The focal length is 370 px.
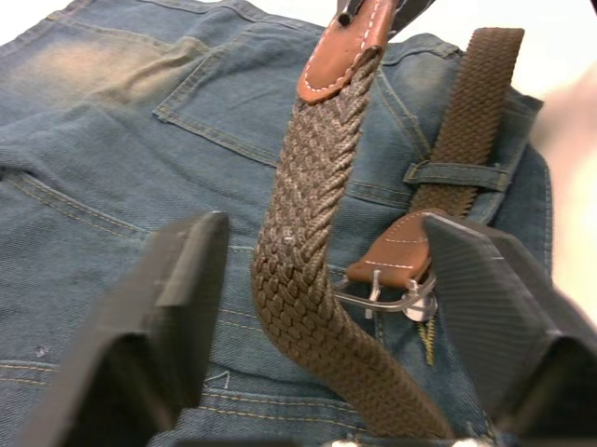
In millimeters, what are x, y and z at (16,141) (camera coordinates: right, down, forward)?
(-206, -61, 269)

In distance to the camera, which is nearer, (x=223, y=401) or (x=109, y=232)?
(x=223, y=401)

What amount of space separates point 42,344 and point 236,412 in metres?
0.116

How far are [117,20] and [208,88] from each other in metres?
0.185

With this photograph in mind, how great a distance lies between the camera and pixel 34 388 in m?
0.184

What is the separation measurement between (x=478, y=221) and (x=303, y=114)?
5.31 inches

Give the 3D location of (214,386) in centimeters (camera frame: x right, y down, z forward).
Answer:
(-3.9, 7.9, 17.7)

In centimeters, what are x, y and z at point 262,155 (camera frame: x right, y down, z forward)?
(-2.3, -4.9, 26.4)

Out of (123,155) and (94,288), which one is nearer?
(94,288)

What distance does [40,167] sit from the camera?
9.74 inches

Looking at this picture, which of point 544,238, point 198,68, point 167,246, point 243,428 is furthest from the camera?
point 198,68

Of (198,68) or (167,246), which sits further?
(198,68)

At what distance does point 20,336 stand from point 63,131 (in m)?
0.148

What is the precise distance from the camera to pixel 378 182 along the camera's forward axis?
0.236 m

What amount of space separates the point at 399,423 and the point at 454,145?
0.544 ft

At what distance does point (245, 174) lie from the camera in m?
0.256

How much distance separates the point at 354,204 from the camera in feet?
0.755

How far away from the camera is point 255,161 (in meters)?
0.262

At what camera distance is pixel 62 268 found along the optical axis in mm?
223

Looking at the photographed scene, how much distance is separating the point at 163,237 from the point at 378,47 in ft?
0.245

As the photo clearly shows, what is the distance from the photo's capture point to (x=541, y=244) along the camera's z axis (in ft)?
0.682

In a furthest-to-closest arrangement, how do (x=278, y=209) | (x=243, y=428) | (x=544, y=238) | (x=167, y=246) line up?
1. (x=544, y=238)
2. (x=243, y=428)
3. (x=278, y=209)
4. (x=167, y=246)

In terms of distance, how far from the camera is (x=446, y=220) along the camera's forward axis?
9.6cm
